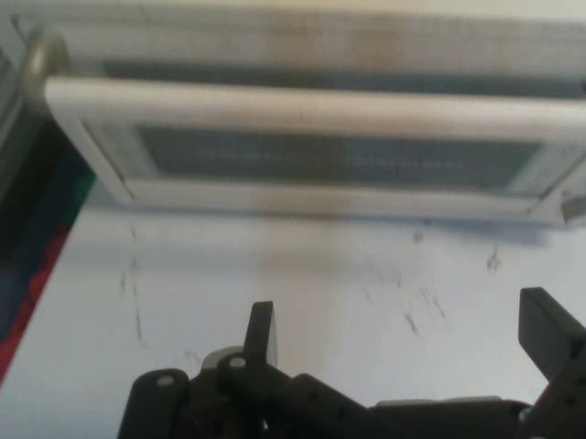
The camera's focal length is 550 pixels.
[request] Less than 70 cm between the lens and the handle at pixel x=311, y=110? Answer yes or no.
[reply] Yes.
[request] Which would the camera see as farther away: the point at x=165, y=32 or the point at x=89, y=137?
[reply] point at x=89, y=137
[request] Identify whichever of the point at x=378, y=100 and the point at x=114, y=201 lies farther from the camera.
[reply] point at x=114, y=201
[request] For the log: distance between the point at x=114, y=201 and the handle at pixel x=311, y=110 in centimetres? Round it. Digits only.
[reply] 36
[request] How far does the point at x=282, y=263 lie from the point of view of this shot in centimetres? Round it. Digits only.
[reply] 57
